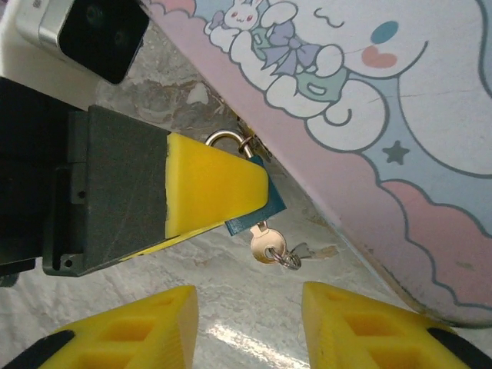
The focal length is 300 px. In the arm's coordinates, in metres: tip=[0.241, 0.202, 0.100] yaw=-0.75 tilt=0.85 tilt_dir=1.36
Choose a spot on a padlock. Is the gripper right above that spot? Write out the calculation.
Padlock: pixel (265, 211)
Going straight down, the gripper lands at: (328, 282)
Error right in the picture ~ -0.002 m
Error up in the picture ~ 0.030 m
Picture right, in the arm's axes = (cos(yaw), sin(yaw)) = (cos(-0.75), sin(-0.75)) = (0.732, -0.682)
Picture up, in the arm's axes = (-sin(yaw), cos(yaw)) = (0.682, 0.732)
Move = error right * picture right + error up * picture up = -0.002 * (0.732, -0.682) + 0.030 * (0.682, 0.732) = (0.019, 0.023) m
New position = tip + move = (0.241, 0.202) + (0.019, 0.023) = (0.260, 0.225) m
Distance to move = sqrt(0.019**2 + 0.023**2) = 0.030 m
Lined up (within 0.02 m)? 0.030 >= 0.02, so no
